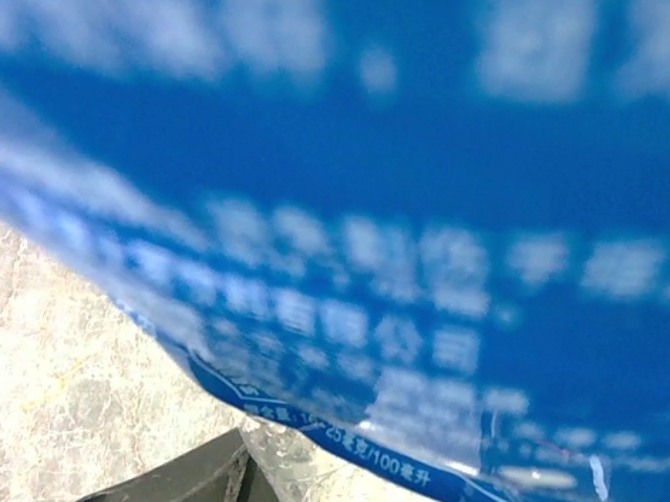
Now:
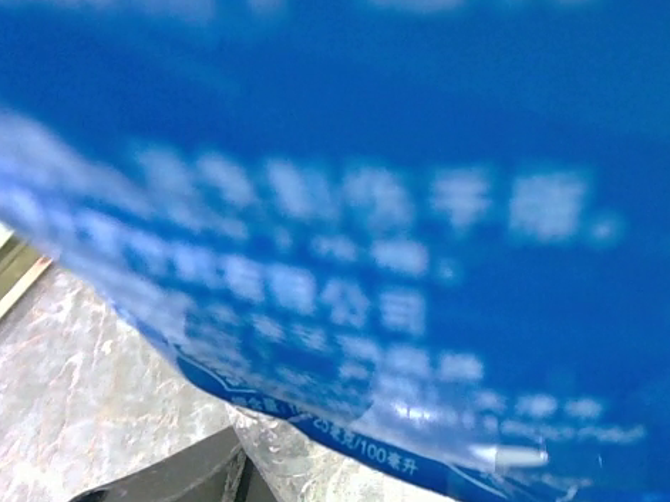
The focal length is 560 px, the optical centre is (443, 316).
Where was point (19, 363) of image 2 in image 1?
out of view
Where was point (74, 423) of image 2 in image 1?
[22, 293]
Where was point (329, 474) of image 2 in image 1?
moved
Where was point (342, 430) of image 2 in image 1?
moved
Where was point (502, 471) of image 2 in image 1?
moved
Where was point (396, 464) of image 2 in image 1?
moved
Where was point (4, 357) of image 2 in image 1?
out of view
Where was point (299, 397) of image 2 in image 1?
moved
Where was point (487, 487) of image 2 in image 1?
moved
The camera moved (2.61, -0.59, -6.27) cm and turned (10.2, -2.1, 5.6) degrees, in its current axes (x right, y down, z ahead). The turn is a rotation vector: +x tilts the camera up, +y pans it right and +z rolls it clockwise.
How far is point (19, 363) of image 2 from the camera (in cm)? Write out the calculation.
In image 1: out of view, so can't triangulate
Depth: about 47.1 cm
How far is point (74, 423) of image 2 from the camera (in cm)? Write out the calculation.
In image 1: (22, 293)
Lens distortion: small
With the camera's turn undone = (22, 293) rotated by (-10.2, 2.1, -5.6) degrees = (52, 432)
Disparity in x = 52 - 74 = -22 px
Pixels from centre = 52 - 443 = -391 px
Depth = (focal length * move right - pixels from centre * move ahead) / disparity = (560 * 2.61 - (-391) * (-6.27)) / (-22) = (1461.6 - 2451.57) / (-22) = -989.97 / (-22) = 45.0 cm
